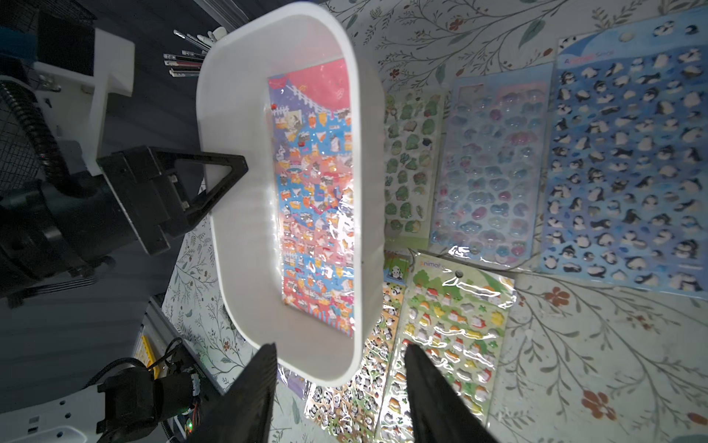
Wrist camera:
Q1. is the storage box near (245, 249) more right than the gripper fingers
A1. no

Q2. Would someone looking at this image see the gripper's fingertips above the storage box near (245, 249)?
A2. no

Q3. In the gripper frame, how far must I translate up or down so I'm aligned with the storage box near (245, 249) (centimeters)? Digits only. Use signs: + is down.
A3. 5.1

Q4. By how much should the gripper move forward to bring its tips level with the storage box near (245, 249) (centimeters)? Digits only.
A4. 14.9

